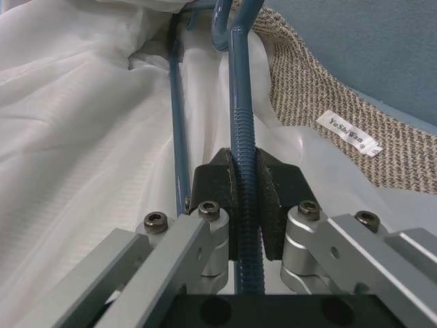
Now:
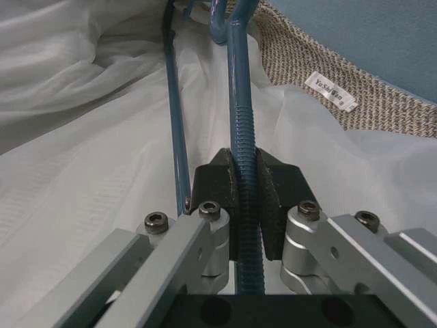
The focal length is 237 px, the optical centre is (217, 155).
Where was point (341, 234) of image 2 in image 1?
on the gripper
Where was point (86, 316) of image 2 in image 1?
on the gripper
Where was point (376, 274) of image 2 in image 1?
on the gripper
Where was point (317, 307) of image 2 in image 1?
on the gripper
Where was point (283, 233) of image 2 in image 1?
on the gripper
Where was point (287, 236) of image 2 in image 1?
on the gripper
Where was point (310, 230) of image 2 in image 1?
on the gripper
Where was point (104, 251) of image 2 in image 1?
on the gripper
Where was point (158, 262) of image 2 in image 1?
on the gripper
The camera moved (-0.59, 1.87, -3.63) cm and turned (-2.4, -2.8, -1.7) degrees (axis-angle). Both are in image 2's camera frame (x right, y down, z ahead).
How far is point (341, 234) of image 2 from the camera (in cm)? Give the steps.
In image 1: it moves with the camera, so can't triangulate
Estimated depth ~ 8.5 cm
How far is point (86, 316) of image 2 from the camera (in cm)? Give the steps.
In image 1: it moves with the camera, so can't triangulate
Estimated depth ~ 6.9 cm
